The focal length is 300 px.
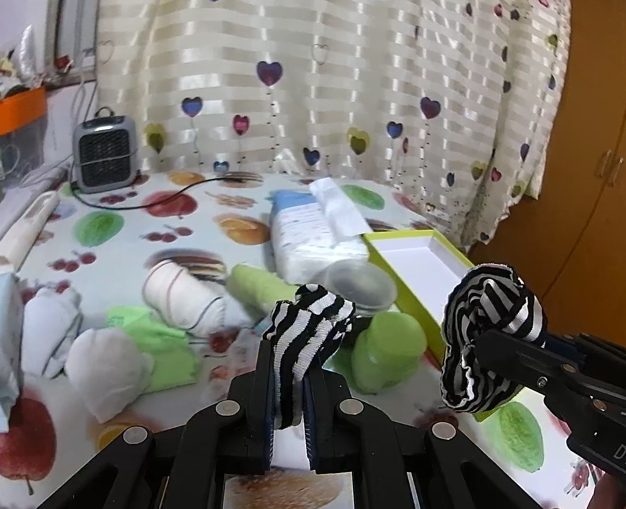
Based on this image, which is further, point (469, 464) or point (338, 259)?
point (338, 259)

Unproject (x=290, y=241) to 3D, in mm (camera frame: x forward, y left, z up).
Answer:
(311, 23, 13)

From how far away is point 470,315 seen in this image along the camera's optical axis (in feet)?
0.46

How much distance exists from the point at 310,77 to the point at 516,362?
2.234 ft

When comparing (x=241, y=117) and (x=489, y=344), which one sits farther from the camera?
(x=241, y=117)

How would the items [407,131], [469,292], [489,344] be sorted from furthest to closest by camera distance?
[407,131] → [469,292] → [489,344]

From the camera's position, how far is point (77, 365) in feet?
0.48

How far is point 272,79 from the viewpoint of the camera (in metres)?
0.62

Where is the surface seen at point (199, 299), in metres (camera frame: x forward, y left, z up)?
(0.239, 0.095, -0.038)

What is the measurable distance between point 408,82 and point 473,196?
20.54 inches

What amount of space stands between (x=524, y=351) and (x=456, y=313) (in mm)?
53

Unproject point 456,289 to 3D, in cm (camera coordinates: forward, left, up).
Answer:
(16.0, -8.4, -1.9)

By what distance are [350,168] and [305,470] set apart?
73.7 centimetres

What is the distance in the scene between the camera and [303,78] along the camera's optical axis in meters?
0.61

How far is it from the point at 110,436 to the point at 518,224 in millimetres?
1235

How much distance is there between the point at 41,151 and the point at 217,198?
0.56m

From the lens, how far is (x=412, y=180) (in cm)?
88.9

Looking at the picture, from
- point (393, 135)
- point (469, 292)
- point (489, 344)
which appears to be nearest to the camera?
point (489, 344)

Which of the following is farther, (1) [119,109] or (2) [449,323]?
(1) [119,109]

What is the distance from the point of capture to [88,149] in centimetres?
37.6

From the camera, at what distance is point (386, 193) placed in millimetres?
630

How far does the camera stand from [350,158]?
30.84 inches

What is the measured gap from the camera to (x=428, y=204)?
951mm
